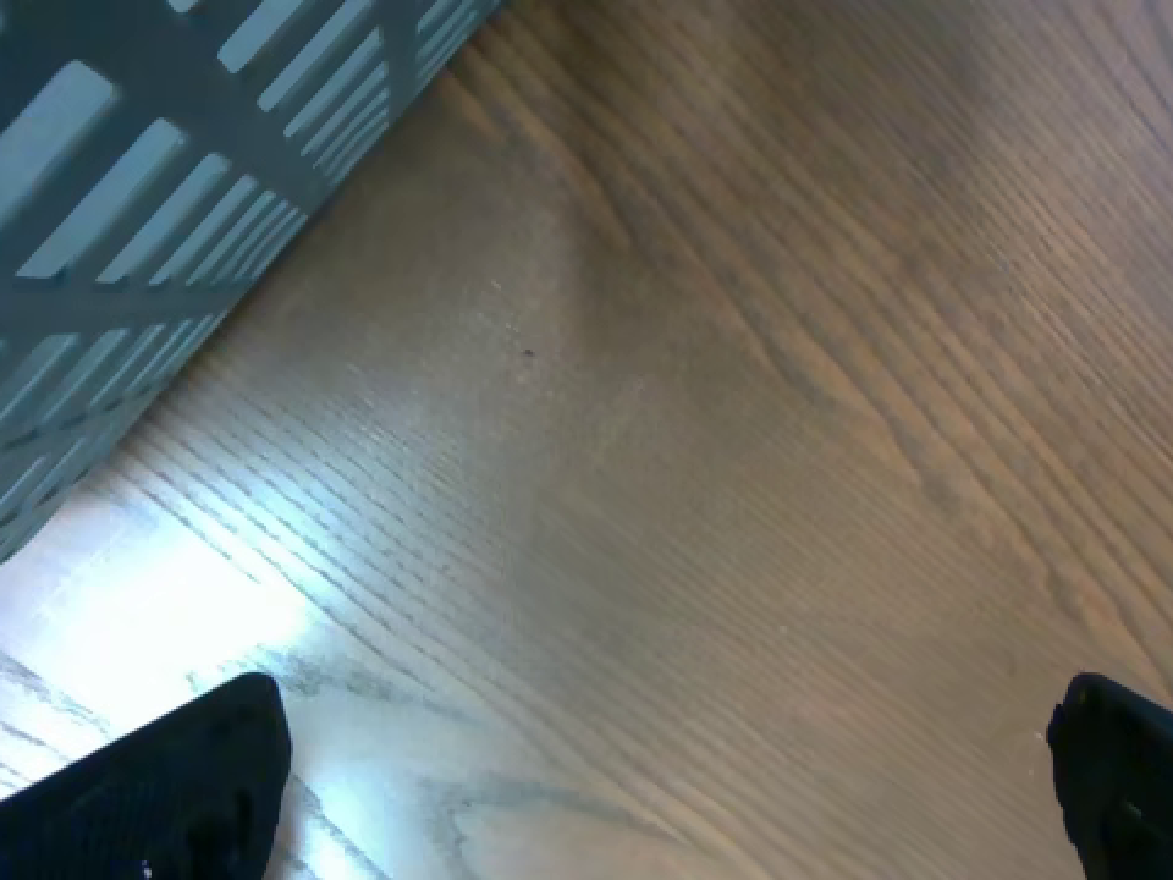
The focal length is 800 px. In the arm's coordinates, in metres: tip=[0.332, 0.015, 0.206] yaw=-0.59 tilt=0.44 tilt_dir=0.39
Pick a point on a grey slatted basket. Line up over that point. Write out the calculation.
Grey slatted basket: pixel (123, 138)
Spot straight below the gripper: (515, 475)
Gap right in the image ≈ -0.068 m
Gap up in the image ≈ 0.073 m
Image right, in the arm's axes = (cos(yaw), sin(yaw)) = (cos(-0.59), sin(-0.59)) = (0.831, -0.556)
Image up, in the arm's axes = (-sin(yaw), cos(yaw)) = (0.556, 0.831)
Move = gap right × image right + gap up × image up = -0.068 × (0.831, -0.556) + 0.073 × (0.556, 0.831) = (-0.016, 0.098) m
Goal = tip + move = (0.332, 0.015) + (-0.016, 0.098) = (0.316, 0.113) m
Length of the move = √((-0.016)² + 0.098²) = 0.099 m
Lined up before the move (within 0.02 m)? 0.099 ≥ 0.02, so no
